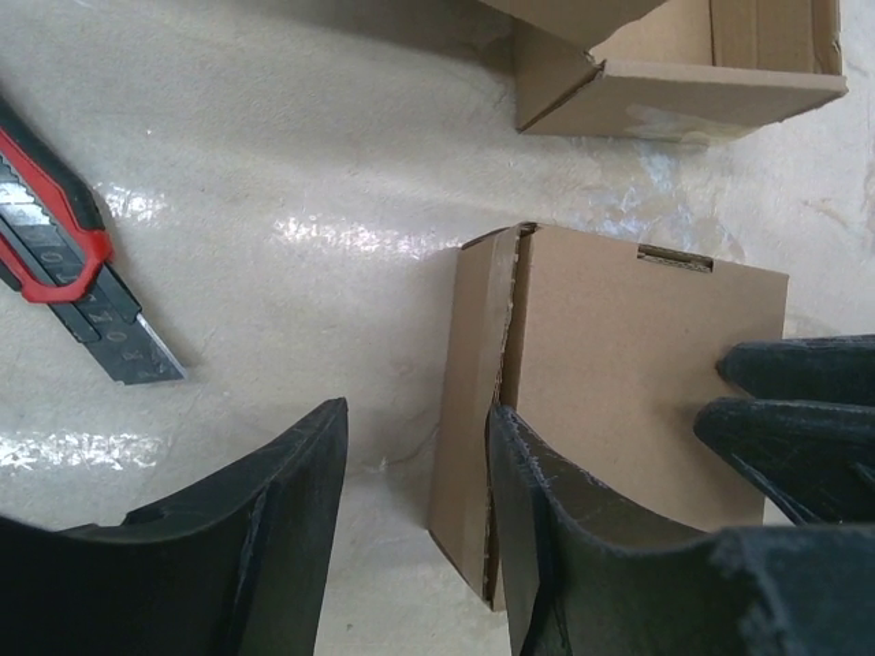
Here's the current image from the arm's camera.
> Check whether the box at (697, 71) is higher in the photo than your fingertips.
Yes.
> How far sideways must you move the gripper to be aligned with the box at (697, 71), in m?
0.088 m right.
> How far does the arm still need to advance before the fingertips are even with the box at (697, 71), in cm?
Estimated 9.1 cm.
